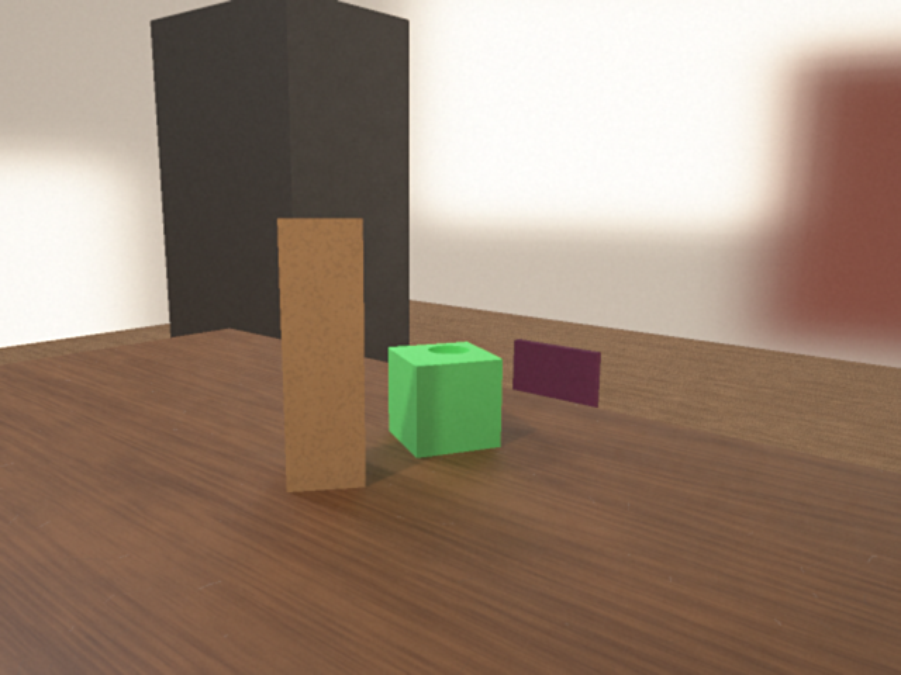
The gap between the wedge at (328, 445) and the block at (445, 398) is 4.2 centimetres.
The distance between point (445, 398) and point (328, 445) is 10.7 centimetres.
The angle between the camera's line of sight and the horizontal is 11°.
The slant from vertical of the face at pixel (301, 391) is 0°.
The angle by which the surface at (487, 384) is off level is 90°.
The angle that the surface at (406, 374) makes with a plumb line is 0°.
